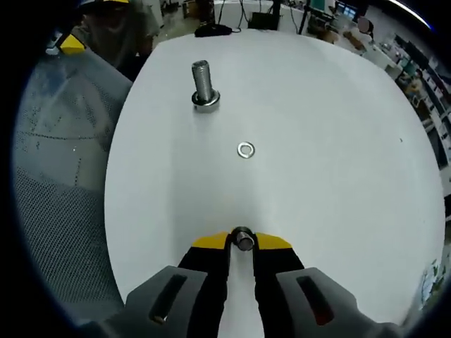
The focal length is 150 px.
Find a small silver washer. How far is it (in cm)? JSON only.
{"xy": [246, 149], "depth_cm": 17.2}
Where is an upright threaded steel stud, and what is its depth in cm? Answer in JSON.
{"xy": [203, 86], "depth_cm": 15.4}
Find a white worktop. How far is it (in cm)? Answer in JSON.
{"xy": [338, 162], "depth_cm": 17.1}
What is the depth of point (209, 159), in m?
0.17
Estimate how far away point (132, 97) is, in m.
0.21
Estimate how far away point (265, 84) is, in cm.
22.0
